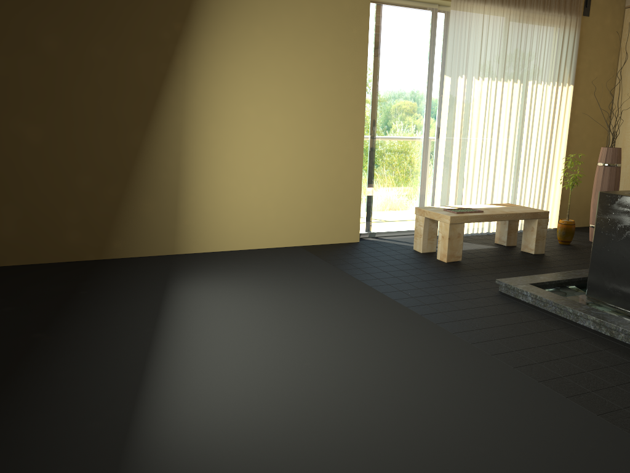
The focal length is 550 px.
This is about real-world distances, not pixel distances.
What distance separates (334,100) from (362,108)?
290 millimetres

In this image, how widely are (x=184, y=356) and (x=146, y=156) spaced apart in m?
2.23

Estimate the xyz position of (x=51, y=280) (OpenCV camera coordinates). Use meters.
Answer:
(-1.83, 0.36, 3.80)

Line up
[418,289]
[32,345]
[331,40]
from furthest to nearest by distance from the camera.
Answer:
[331,40] → [418,289] → [32,345]

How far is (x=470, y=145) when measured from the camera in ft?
18.4

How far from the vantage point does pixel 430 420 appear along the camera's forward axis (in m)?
2.14

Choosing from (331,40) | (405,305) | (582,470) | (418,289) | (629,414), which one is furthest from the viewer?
(331,40)

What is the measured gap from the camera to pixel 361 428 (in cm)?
206

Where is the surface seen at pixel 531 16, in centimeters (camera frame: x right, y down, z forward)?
(223, -218, 562)

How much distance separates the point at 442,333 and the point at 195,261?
220cm

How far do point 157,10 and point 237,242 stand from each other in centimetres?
198

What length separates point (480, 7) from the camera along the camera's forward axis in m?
5.36

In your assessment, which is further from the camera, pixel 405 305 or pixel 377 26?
pixel 377 26

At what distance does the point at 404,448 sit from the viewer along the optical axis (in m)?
1.95

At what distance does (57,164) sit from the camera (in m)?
4.14

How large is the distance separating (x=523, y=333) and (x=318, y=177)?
2.50 meters

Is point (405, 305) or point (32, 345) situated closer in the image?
point (32, 345)

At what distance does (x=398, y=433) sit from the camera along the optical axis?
2.04 metres

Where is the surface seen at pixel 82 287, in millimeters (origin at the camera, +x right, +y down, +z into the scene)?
(-1562, 397, 3670)

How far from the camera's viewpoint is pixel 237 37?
14.8ft

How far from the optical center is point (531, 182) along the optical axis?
6057 mm

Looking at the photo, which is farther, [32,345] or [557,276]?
[557,276]

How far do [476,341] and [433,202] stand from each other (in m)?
3.06
